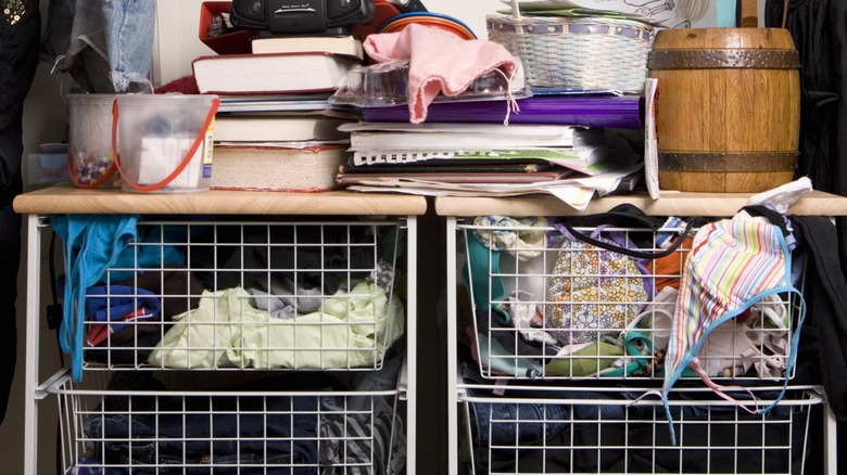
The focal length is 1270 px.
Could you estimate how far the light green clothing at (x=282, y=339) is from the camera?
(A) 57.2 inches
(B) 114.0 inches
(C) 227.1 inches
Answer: (A)
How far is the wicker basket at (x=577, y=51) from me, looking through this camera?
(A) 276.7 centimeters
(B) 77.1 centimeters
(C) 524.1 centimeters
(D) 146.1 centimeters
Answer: (D)
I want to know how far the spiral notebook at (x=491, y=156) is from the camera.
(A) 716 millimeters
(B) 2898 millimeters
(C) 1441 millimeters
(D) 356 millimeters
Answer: (C)
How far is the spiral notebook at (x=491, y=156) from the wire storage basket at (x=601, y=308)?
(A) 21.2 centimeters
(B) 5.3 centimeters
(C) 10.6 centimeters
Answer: (A)
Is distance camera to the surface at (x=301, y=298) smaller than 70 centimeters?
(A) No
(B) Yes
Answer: (A)
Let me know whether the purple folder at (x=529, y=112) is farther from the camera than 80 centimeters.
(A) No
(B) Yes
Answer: (B)
